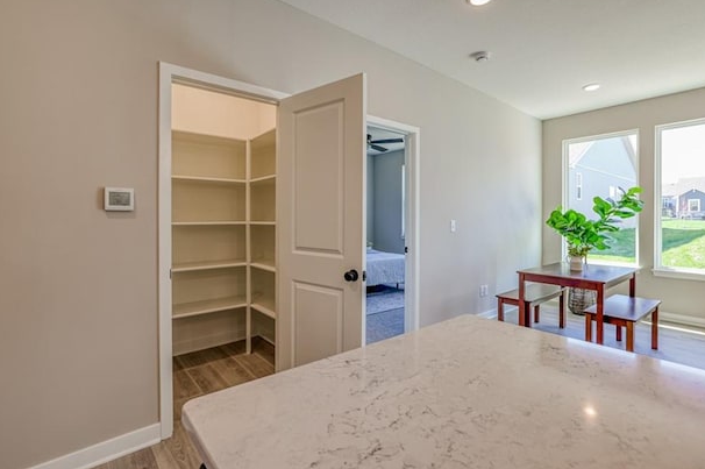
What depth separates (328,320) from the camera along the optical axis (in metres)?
2.09

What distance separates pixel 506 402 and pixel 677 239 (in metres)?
4.81

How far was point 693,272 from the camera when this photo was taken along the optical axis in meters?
3.93

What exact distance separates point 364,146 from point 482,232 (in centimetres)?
259

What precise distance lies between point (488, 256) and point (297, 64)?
2984 millimetres

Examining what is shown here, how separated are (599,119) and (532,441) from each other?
5.27m

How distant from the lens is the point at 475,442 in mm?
591

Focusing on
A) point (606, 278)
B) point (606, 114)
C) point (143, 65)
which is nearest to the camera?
point (143, 65)

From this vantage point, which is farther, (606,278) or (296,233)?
(606,278)

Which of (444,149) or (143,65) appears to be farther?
(444,149)

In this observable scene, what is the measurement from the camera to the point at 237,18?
2.11 m

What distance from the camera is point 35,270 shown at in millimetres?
1559

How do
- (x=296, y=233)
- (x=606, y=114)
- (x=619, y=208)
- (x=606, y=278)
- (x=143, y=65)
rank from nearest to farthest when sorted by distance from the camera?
(x=143, y=65)
(x=296, y=233)
(x=606, y=278)
(x=619, y=208)
(x=606, y=114)

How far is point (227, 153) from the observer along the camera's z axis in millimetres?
3409

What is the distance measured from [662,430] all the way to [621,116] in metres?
5.04

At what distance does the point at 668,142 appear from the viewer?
162 inches

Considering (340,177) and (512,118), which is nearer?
(340,177)

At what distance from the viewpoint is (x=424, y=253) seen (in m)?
3.30

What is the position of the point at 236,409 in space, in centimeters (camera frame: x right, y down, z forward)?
(-23, 35, 69)

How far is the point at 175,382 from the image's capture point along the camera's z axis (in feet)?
8.48

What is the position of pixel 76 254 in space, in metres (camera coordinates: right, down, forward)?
(-1.34, 0.10, 1.66)

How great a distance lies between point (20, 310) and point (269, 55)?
1920 millimetres

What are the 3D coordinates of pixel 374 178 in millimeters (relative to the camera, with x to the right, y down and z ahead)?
(463, -1215, 7540)
